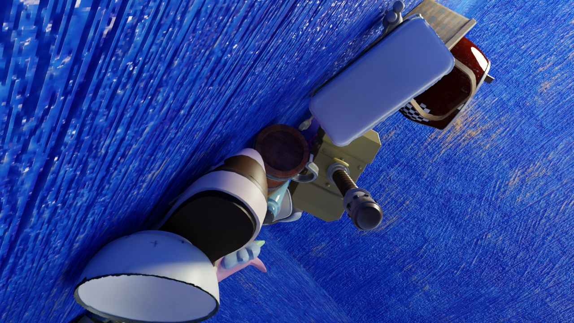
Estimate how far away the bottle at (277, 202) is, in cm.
86.3
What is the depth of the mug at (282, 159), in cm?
63.7
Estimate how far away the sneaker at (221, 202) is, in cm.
55.8
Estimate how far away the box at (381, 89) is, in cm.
62.4
